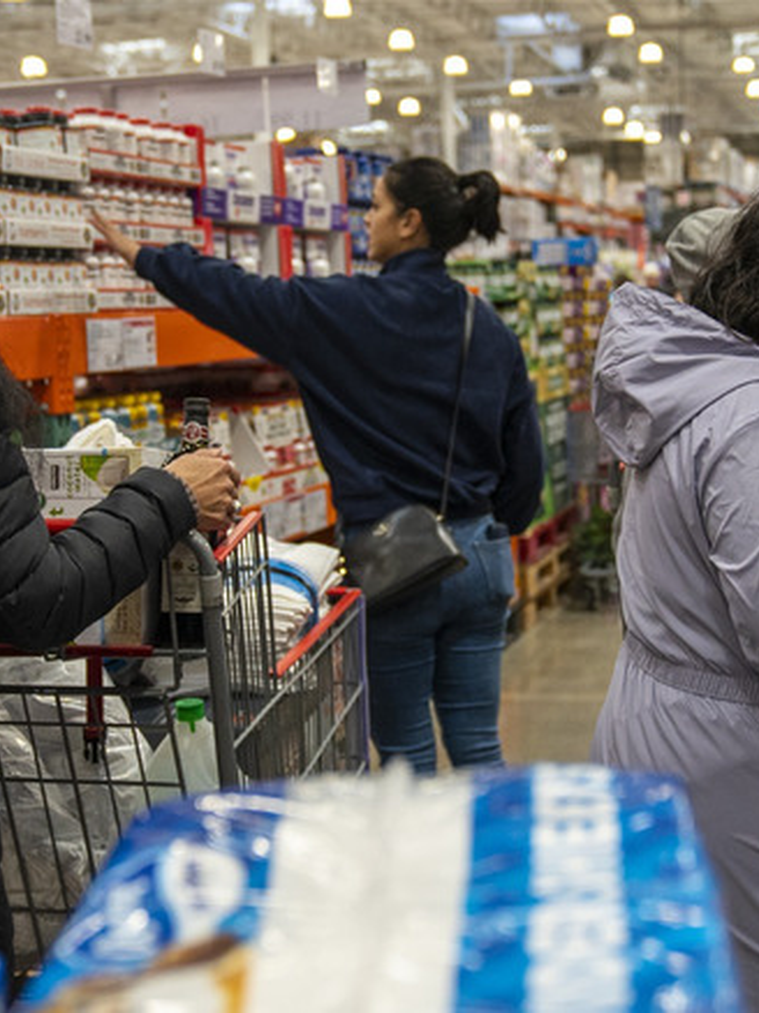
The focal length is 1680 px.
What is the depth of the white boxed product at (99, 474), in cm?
261.5
